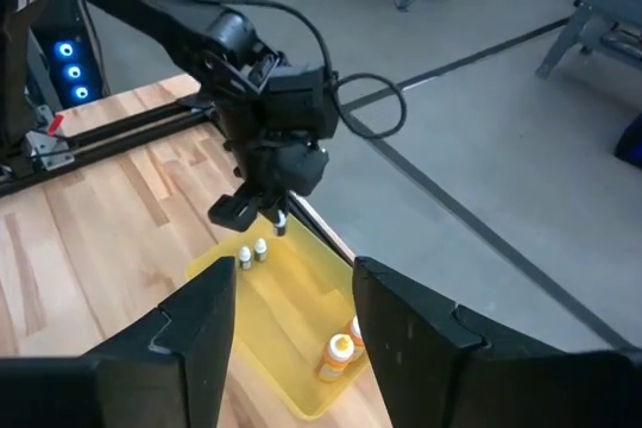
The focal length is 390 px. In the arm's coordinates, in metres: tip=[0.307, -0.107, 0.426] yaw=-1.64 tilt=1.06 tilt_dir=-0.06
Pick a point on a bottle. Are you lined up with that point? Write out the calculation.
Bottle: at (337, 354)
Spot straight below the gripper: below the picture
Offset right in the picture ≈ 0.069 m
Offset up in the picture ≈ 0.102 m
Picture right, in the arm's axes = (cos(yaw), sin(yaw)) = (cos(-1.64), sin(-1.64)) = (-0.069, -0.998)
Picture up, in the arm's axes = (-sin(yaw), cos(yaw)) = (0.998, -0.069)
Move = offset right * picture right + offset up * picture up = 0.069 * (-0.069, -0.998) + 0.102 * (0.998, -0.069) = (0.097, -0.076) m
Goal = tip + move = (0.307, -0.107) + (0.097, -0.076) = (0.404, -0.183) m
Length of the move = sqrt(0.097^2 + (-0.076)^2) = 0.123 m
Lined up (within 0.02 m)? 0.123 >= 0.02, so no
